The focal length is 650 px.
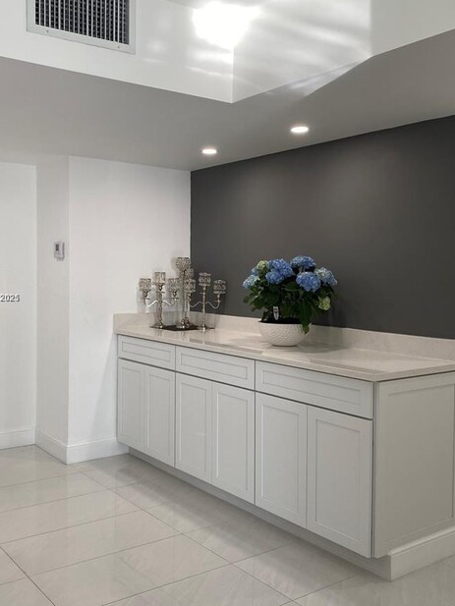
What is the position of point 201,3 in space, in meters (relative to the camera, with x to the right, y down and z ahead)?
(-0.11, -1.28, 2.75)

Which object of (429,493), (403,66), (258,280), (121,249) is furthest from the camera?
(121,249)

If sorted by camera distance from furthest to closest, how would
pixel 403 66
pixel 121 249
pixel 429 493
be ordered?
1. pixel 121 249
2. pixel 429 493
3. pixel 403 66

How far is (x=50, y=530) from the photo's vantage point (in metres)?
3.26

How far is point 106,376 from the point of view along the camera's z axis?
454 cm

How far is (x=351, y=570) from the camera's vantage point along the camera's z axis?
290 cm

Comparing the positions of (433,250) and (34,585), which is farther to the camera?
(433,250)

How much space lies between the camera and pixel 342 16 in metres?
2.45

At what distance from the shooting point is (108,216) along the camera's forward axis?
4512mm

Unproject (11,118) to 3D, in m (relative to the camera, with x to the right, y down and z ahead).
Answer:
(-1.12, -0.96, 3.31)

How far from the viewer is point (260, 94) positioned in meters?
2.88

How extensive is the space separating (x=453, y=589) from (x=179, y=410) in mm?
1781

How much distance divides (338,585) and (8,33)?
257cm

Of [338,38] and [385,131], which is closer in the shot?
[338,38]

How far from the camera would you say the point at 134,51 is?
2.67 meters

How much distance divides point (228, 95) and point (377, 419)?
1600 mm

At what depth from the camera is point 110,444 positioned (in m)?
4.58

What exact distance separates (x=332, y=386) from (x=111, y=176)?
2.42 meters

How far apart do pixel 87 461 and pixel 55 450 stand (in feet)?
0.87

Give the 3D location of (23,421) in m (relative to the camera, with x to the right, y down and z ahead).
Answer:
(-1.54, 0.89, 4.81)

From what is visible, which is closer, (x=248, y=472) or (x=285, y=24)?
(x=285, y=24)

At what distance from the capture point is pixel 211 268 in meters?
4.73

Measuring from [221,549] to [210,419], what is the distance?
760 millimetres
